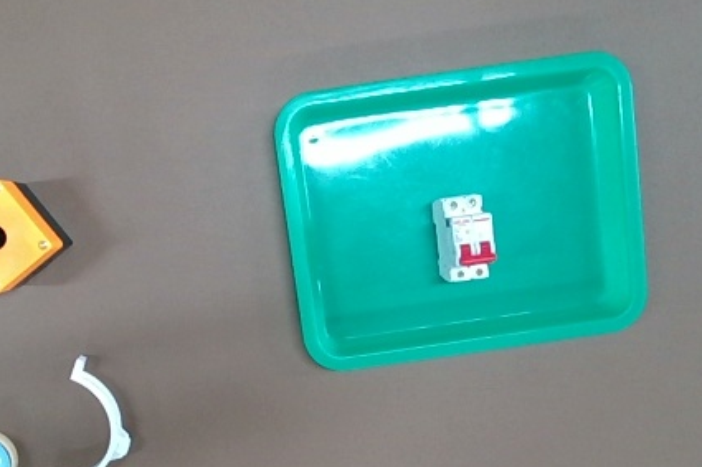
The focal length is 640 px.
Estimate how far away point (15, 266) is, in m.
0.566
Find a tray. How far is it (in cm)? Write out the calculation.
Pixel: (374, 274)
Endpoints: (288, 236), (642, 186)
Span in the image = √((642 - 288)² + (236 - 186)²) = 358 px
Physical span ≈ 33.2 cm
Depth = focal length × physical span / span in the image = 640 × 33.2 / 358 = 59.4 cm
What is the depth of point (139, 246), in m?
0.626
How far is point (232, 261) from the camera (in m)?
0.628
